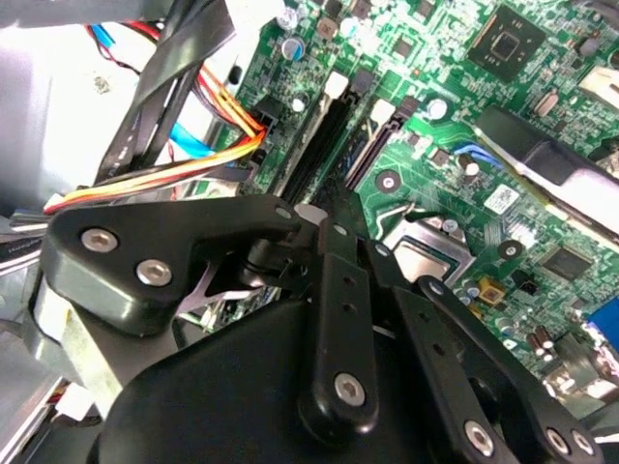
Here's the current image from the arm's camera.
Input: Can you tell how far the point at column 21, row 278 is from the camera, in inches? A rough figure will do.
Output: 7 in
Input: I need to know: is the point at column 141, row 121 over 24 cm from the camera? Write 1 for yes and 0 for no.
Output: 0
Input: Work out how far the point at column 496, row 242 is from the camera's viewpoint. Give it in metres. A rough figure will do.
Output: 0.19 m
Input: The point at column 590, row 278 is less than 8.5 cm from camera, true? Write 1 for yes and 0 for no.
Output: 0
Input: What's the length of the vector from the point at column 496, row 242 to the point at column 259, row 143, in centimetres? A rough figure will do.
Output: 13 cm
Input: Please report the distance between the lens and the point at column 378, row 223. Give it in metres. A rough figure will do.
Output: 0.19 m
